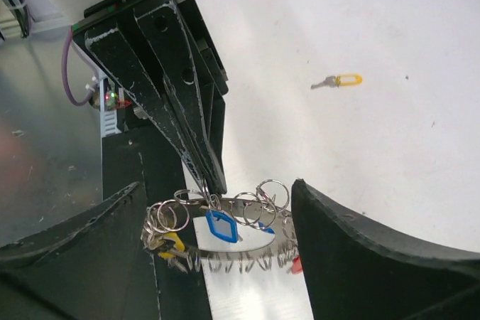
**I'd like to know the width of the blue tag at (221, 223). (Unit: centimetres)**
2.3 cm

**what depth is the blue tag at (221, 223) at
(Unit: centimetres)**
20.9 cm

